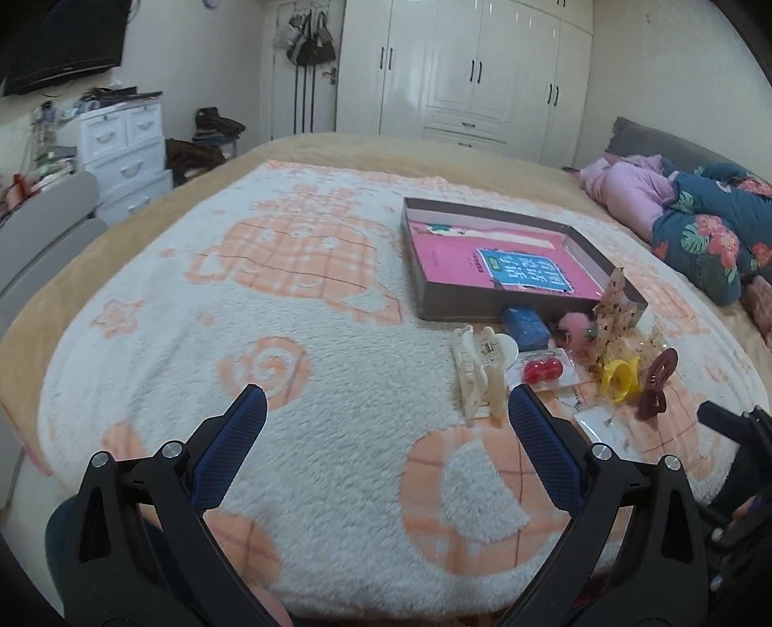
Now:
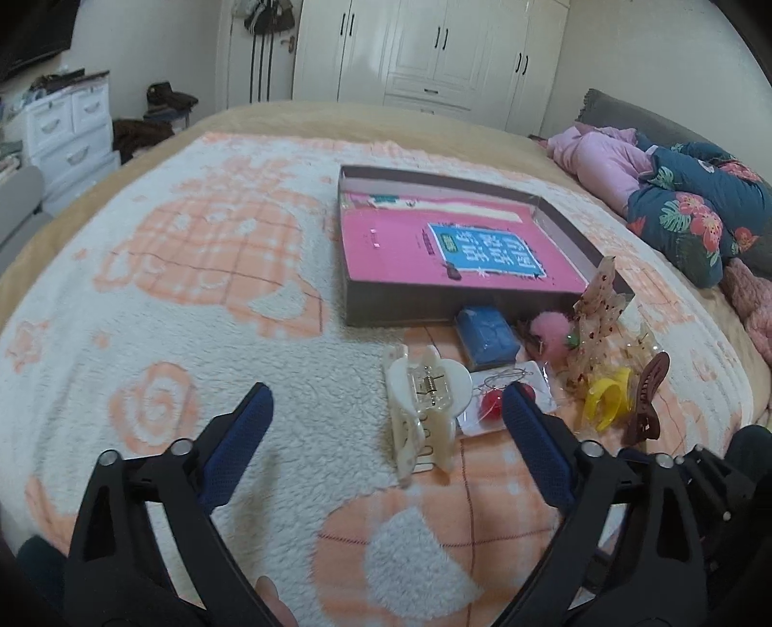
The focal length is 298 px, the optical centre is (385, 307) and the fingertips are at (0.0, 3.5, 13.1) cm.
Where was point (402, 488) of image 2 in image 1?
[468, 427]
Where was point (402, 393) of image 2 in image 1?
[471, 352]
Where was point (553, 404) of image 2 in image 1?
[576, 378]
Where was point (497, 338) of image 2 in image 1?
[534, 328]
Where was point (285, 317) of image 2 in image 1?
[373, 310]
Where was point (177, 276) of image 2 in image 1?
[274, 276]
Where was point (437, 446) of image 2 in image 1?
[493, 399]
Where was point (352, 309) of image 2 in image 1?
[426, 306]
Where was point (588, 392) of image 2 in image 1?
[604, 370]
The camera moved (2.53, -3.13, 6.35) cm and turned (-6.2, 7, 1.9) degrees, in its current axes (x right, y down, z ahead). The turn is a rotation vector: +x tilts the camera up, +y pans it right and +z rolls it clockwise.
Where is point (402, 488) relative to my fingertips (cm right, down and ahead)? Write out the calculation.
Match in image 1: (468, 427)
Lens distortion: too large to triangulate
Depth by eye ≈ 12.3 cm
Right of the camera ≈ 0.8 cm
Down from the camera ≈ 8.7 cm
From the fingertips = (right, down, depth) − fingertips = (0.8, 8.7, 12.3) − (0.0, 3.5, 13.1) = (0.8, 5.2, -0.8) cm
Between the fingers? no
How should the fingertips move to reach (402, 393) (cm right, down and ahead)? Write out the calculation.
Match in image 1: (471, 352)
Lens distortion: small
With the camera's turn undone = (471, 352) rotated by (6.2, -7, -1.9) degrees = (433, 316)
Disparity in y = 316 − 393 = -77 px
Pixels from centre = 316 − 307 = 9 px
Depth = (focal length × move down − pixels from centre × move ahead) / disparity = (298 × (-3.13) − 9 × 6.35) / (-77) = (-932.74 − 57.15) / (-77) = -989.89 / (-77) = 12.9 cm
Right of the camera = (x − centre x) × depth / focal length = (402 − 385) × 12.9 / 298 = 0.7 cm
Down from the camera = (y − centre y) × depth / focal length = (393 − 307) × 12.9 / 298 = 3.7 cm
From the fingertips = (right, down, depth) − fingertips = (0.7, 3.7, 12.9) − (0.0, 3.5, 13.1) = (0.7, 0.2, -0.2) cm
Between the fingers? yes
